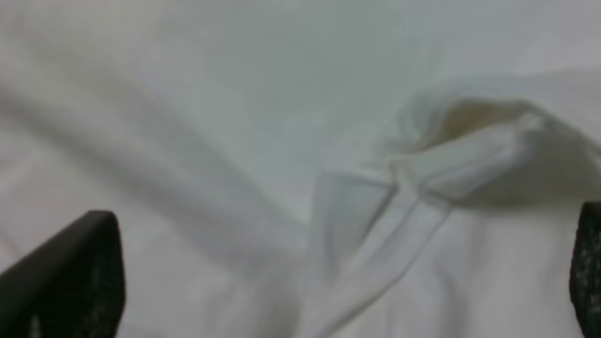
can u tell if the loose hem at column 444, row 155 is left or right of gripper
Right
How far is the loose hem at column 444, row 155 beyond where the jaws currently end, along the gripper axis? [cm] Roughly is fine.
6 cm
